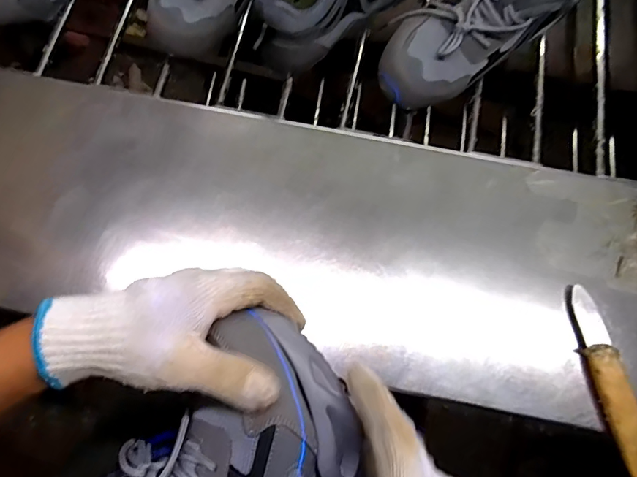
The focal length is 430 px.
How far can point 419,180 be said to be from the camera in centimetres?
43.3

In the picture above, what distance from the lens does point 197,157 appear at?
1.374ft

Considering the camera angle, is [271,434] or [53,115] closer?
[271,434]

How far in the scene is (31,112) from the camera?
0.42 meters

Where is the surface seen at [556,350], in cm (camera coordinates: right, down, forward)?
(20.8, 9.8, 41.0)

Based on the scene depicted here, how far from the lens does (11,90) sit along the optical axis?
0.42 meters

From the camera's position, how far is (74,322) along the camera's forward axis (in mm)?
261

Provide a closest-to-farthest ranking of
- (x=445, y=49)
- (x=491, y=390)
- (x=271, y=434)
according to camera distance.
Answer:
(x=271, y=434)
(x=491, y=390)
(x=445, y=49)

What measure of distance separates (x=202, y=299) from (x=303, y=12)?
0.30m

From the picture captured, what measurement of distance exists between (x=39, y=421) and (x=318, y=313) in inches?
38.37

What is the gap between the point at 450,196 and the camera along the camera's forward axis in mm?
435

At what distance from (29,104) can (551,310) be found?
1.800 feet

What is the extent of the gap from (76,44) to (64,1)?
270 millimetres

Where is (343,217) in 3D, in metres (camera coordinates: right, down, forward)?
(0.022, -0.021, 0.422)

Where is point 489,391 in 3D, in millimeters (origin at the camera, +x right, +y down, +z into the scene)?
(143, 129, 388)

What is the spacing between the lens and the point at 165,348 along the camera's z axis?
25.9 centimetres

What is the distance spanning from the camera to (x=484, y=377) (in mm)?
394

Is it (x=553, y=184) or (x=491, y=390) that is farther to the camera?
(x=553, y=184)

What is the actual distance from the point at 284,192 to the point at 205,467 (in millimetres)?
244

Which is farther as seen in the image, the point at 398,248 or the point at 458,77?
the point at 458,77

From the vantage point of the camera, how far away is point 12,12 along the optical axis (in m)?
0.45

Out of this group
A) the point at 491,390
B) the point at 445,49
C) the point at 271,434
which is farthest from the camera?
the point at 445,49
